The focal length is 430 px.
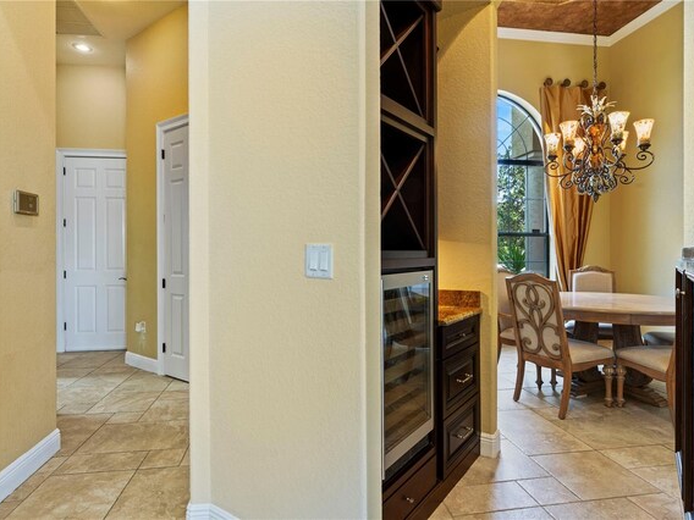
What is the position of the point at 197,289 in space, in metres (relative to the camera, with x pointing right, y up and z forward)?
(-0.63, -0.13, 1.81)

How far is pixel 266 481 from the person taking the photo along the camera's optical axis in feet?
5.43

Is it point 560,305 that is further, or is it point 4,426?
point 560,305

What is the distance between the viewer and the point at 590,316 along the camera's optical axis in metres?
3.22

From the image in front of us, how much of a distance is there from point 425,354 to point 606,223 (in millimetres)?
4952

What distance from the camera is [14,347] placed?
2277 mm

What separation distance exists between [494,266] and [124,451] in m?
2.50

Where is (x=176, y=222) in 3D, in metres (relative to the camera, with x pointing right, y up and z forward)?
(-1.63, 0.36, 4.09)

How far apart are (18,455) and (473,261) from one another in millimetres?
2716

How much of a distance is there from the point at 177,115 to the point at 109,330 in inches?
113

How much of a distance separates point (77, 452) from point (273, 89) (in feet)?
8.13

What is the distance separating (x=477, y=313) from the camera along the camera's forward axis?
8.11 feet

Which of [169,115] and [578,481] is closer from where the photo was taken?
[578,481]

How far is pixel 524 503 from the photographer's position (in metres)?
2.06

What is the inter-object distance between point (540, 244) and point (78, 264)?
5997 millimetres

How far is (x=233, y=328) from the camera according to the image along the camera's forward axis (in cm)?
174

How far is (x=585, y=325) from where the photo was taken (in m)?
3.75

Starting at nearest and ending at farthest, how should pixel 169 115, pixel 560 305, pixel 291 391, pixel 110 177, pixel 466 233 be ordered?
1. pixel 291 391
2. pixel 466 233
3. pixel 560 305
4. pixel 169 115
5. pixel 110 177

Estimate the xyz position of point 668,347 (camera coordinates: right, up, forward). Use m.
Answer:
(2.49, -0.68, 3.30)

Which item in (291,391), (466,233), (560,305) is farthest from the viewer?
(560,305)

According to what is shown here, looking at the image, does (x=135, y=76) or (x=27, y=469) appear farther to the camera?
(x=135, y=76)

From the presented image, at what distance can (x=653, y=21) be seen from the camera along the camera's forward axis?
4.96m

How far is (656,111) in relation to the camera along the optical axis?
16.2ft
